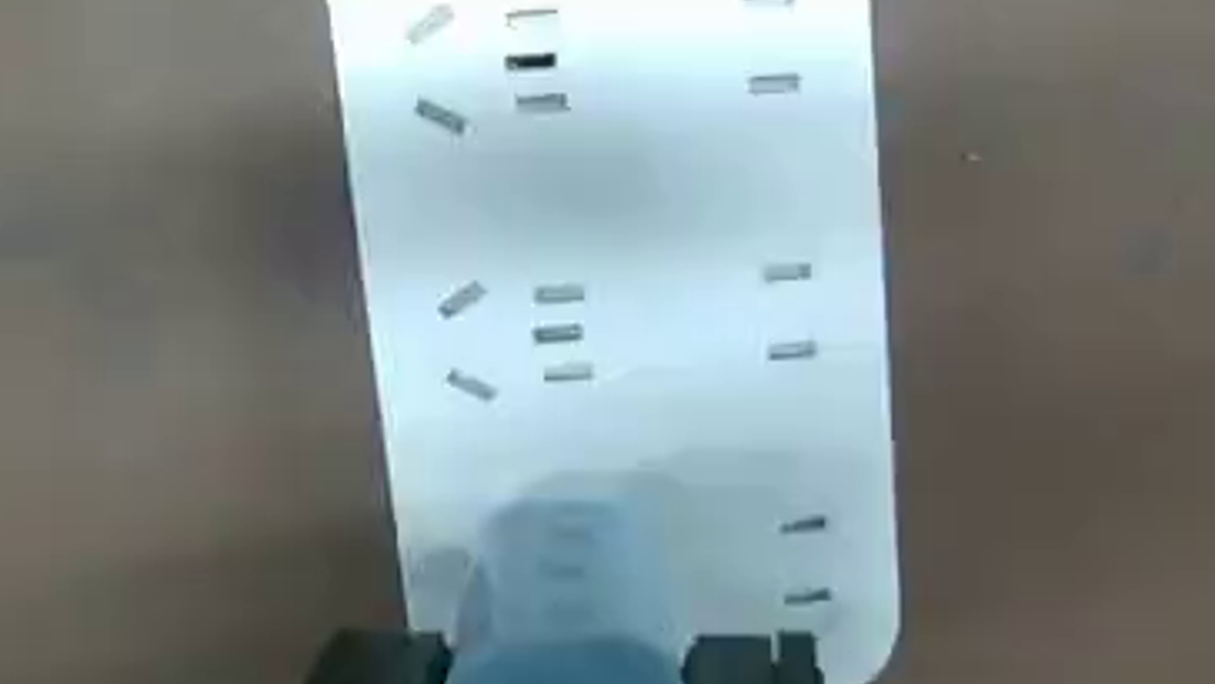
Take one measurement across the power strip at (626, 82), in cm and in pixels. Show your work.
True size ~ 8.0 cm
Edge pixels: (343, 99), (870, 68)
Apparent size = sqrt((870 - 343)**2 + (99 - 68)**2) = 528 px
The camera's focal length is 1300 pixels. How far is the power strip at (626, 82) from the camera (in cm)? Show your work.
Distance = focal length * true size / apparent size = 1300 * 8.0 / 528 = 19.7 cm
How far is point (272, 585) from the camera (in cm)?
22.6
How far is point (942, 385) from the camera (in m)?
0.228
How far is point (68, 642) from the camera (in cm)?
22.6
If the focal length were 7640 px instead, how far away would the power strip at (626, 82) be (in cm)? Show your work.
Distance = focal length * true size / apparent size = 7640 * 8.0 / 528 = 115.8 cm
